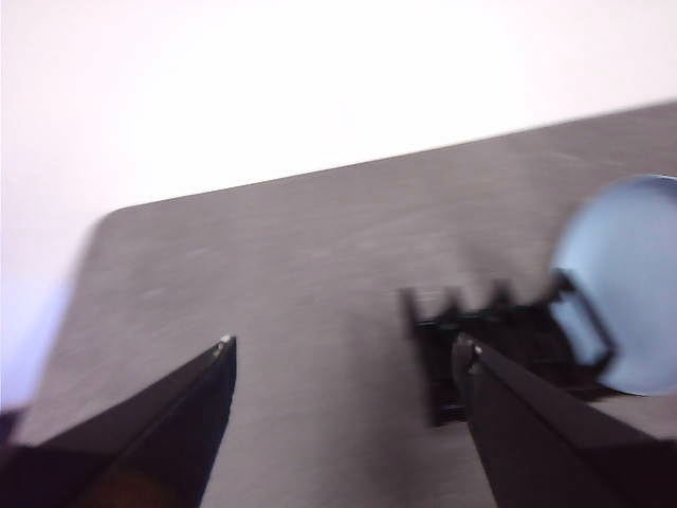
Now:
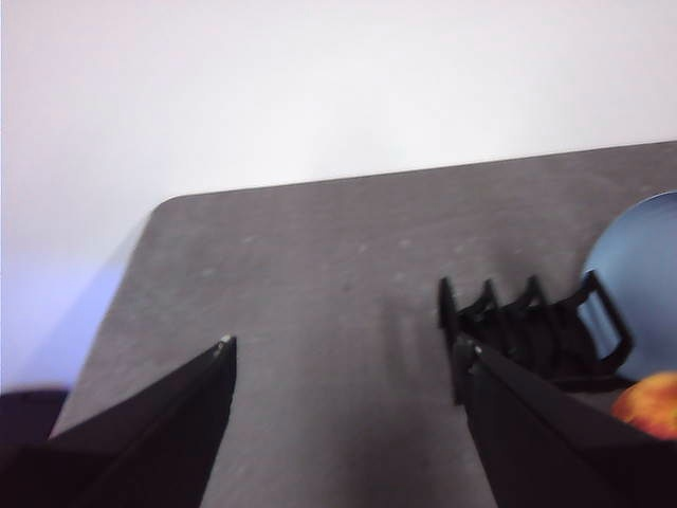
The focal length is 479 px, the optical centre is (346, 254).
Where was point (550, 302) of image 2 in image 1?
[523, 302]
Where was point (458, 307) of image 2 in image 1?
[428, 315]
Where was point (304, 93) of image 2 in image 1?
[243, 87]
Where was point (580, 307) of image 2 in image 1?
[555, 306]
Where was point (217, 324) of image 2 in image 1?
[168, 351]
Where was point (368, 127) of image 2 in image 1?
[318, 119]
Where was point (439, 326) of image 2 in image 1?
[410, 337]
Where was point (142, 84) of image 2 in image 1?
[59, 90]
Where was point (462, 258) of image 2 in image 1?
[429, 257]
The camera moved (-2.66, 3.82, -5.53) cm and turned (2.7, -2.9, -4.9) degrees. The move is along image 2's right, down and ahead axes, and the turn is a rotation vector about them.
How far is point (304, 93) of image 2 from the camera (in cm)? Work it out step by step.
In image 1: (243, 87)
Lens distortion: small
Without the rotation = (243, 87) rotated by (-2.7, 2.9, 4.9) degrees = (283, 106)
Parallax in x = 283 - 304 = -21 px
Pixels from centre = 283 - 346 = -63 px
Depth = (focal length × move right - pixels from centre × move ahead) / parallax = (479 × (-2.66) - (-63) × (-5.53)) / (-21) = (-1274.14 - 348.39) / (-21) = -1622.53 / (-21) = 77.3 cm
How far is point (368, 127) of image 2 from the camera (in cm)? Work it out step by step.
In image 1: (318, 119)
Lens distortion: small
Without the rotation = (318, 119) rotated by (-2.7, 2.9, 4.9) degrees = (353, 142)
Parallax in x = 353 - 368 = -15 px
Pixels from centre = 353 - 346 = 7 px
Depth = (focal length × move right - pixels from centre × move ahead) / parallax = (479 × (-2.66) - 7 × (-5.53)) / (-15) = (-1274.14 - (-38.71)) / (-15) = -1235.43 / (-15) = 82.4 cm
